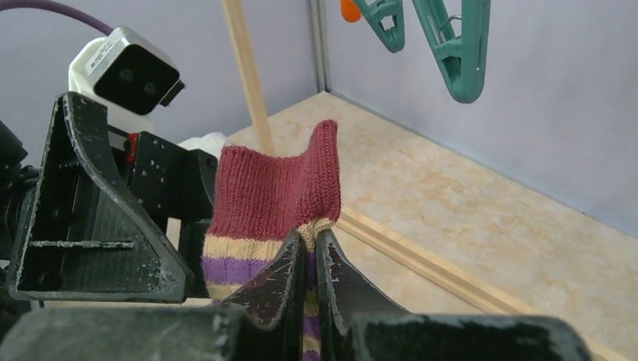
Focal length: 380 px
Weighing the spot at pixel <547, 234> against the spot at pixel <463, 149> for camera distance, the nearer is the spot at pixel <547, 234>.
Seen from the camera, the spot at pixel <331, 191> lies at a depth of 140 millimetres.
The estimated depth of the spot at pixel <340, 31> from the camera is 880 millimetres.
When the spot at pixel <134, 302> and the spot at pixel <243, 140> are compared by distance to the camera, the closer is the spot at pixel <134, 302>.
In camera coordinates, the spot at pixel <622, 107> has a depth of 498 millimetres.
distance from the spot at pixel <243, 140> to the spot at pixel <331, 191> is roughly 723 millimetres
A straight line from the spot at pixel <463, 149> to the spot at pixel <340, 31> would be 398 millimetres long.
